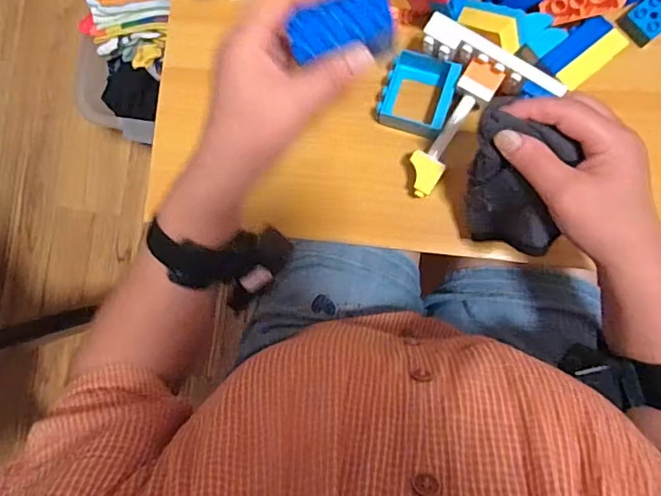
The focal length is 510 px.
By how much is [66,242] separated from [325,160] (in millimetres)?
812

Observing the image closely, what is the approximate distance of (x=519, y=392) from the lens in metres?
0.293

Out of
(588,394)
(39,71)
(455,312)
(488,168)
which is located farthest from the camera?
(39,71)

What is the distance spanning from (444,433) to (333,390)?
63 mm

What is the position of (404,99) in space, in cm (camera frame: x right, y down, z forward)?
(8.6, -17.7, 61.2)

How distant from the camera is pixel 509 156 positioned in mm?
369

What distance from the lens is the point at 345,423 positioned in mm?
269

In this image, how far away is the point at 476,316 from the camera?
0.544m

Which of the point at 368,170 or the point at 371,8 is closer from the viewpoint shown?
the point at 371,8

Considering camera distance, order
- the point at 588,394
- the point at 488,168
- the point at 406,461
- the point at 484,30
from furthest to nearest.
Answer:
1. the point at 484,30
2. the point at 488,168
3. the point at 588,394
4. the point at 406,461

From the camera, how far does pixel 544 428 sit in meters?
0.268

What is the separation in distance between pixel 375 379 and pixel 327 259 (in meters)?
0.242

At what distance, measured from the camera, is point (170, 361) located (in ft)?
1.250

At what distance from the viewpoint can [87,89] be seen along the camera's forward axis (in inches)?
31.51

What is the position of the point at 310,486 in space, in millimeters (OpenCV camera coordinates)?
(-10, 108, 233)

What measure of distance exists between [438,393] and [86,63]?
0.778 m

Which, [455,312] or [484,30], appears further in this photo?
[455,312]

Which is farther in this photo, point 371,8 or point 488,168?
point 488,168

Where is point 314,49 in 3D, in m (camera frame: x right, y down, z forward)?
(-0.011, -0.123, 0.314)

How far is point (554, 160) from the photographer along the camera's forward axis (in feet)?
1.161

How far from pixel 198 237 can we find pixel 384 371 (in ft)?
0.510

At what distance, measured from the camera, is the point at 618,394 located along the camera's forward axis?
0.384 m

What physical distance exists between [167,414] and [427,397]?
16.0cm
